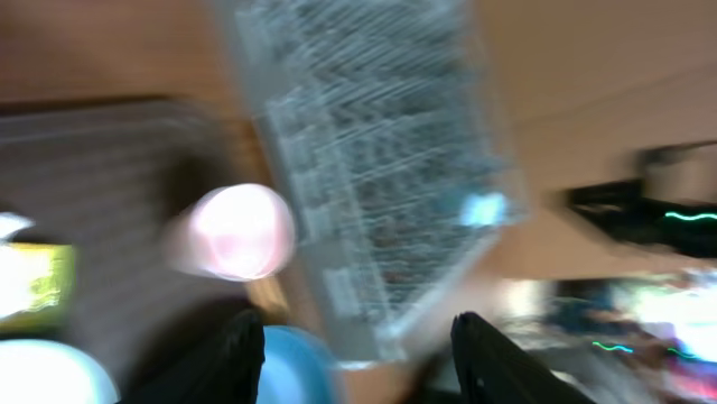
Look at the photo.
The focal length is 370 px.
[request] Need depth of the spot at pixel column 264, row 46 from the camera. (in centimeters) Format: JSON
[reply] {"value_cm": 37.2}
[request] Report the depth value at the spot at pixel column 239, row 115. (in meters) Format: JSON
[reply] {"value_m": 0.401}
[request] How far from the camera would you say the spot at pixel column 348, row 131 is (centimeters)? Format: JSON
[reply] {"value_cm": 50.7}
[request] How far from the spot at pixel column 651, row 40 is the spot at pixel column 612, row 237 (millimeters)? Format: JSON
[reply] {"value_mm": 496}
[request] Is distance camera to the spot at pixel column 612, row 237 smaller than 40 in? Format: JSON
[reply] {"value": true}
